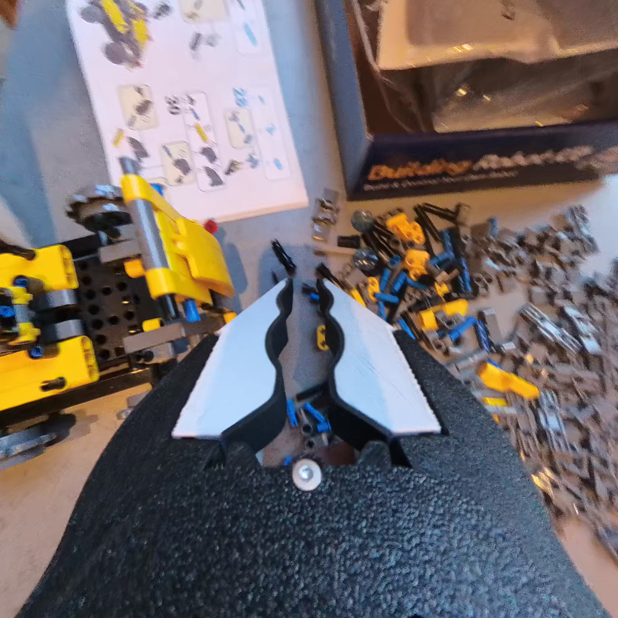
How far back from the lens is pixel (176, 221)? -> 4.0 inches.
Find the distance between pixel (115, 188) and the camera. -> 5.5 inches.
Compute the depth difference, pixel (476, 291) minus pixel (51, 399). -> 1.9 inches.
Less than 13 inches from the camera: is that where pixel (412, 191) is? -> Yes.
